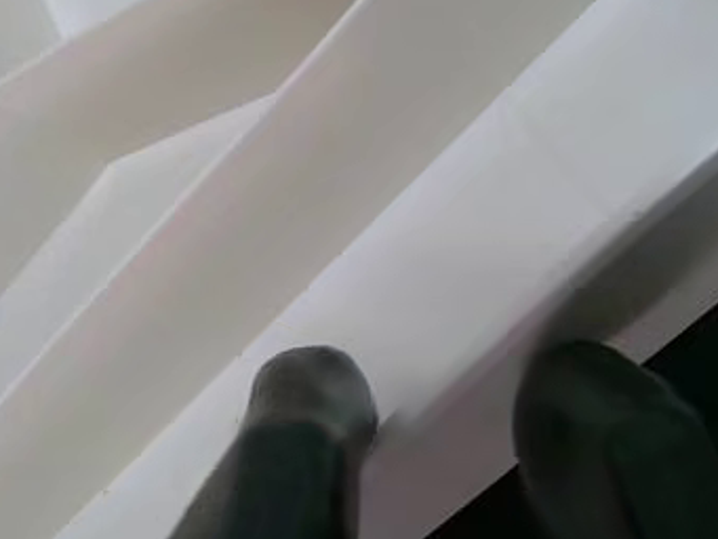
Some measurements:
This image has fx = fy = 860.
Relative to the camera, the spot at (563, 331) sits at a depth of 90 millimetres.
The distance between the lens and the spot at (679, 432) is 71 millimetres.
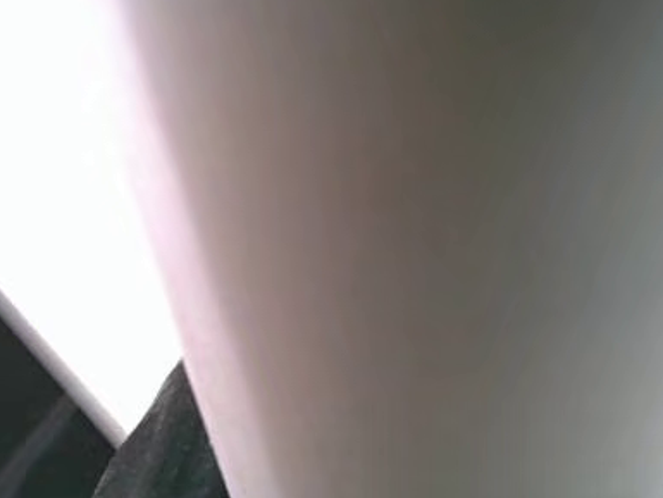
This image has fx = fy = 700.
Relative to the camera, the spot at (596, 319) sits at a depth of 50 millimetres.
The distance between the lens and the spot at (255, 367) is 58 millimetres.
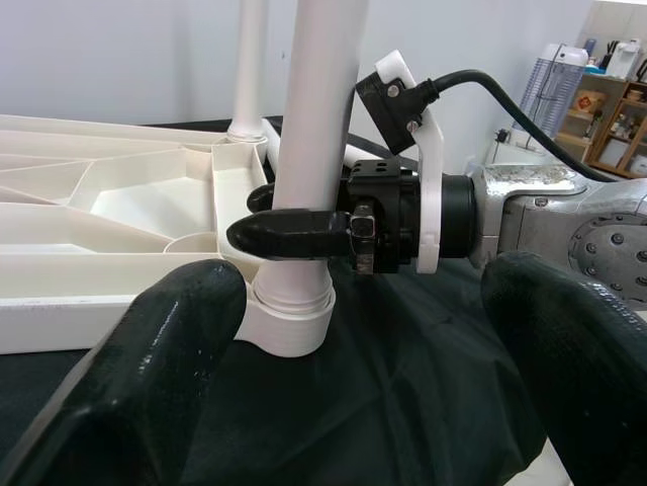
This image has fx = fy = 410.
Relative to the camera, the spot at (100, 167) sits at a depth of 371 millimetres.
The distance between the lens and the spot at (116, 102) is 487 millimetres.
